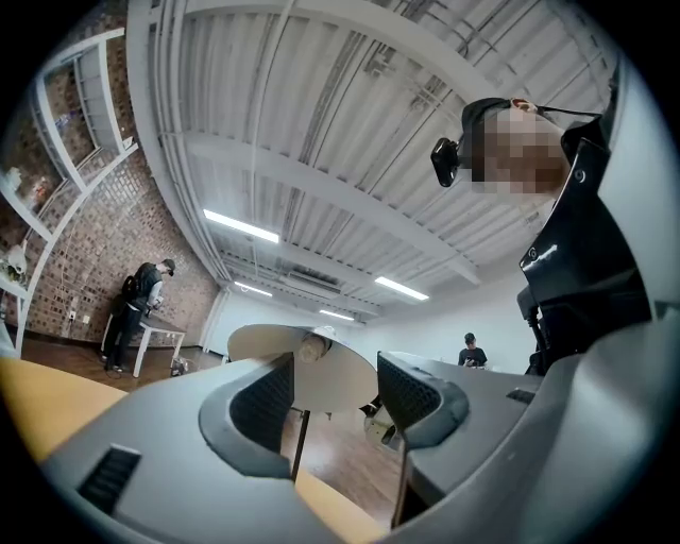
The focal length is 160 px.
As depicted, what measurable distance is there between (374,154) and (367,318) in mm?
5009

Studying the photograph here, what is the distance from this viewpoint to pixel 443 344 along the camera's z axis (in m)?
2.944

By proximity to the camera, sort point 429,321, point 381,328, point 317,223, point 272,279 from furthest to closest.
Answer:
point 381,328
point 272,279
point 429,321
point 317,223

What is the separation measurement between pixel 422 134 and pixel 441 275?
2.884 metres

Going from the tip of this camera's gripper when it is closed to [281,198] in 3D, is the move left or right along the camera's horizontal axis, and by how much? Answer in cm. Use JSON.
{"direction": "left", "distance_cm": 84.3}

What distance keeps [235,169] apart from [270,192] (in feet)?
1.969

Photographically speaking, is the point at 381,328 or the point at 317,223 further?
the point at 381,328

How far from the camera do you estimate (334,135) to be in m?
1.357

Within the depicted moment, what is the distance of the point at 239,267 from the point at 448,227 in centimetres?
462.0

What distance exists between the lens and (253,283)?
4379mm

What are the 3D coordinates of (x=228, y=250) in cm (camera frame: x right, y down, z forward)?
(-278.1, -47.5, 361.0)

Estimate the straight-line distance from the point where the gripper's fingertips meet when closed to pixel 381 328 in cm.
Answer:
525.0

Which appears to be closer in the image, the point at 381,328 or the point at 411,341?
the point at 411,341

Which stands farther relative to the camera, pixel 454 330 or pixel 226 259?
pixel 226 259

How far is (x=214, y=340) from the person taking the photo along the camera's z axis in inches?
144.01

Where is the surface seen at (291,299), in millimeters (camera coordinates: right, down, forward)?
(-1384, 908, 4629)

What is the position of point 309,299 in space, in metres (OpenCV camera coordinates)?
(-0.866, 0.931, 4.805)

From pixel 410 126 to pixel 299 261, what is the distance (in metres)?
2.707

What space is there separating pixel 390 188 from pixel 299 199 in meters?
1.244

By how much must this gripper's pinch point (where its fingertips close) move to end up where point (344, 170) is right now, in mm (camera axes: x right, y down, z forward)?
(72, -1206, 1587)

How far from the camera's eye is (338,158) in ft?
5.186

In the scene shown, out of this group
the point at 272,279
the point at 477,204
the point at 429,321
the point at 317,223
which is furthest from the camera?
the point at 272,279

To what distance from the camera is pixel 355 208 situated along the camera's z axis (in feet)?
5.941

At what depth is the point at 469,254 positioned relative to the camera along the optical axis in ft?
7.990

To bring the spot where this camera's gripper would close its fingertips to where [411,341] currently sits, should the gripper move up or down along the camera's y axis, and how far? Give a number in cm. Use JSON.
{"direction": "down", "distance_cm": 184.0}

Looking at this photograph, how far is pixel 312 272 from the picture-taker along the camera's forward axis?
12.670 ft

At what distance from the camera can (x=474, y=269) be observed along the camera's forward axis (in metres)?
2.604
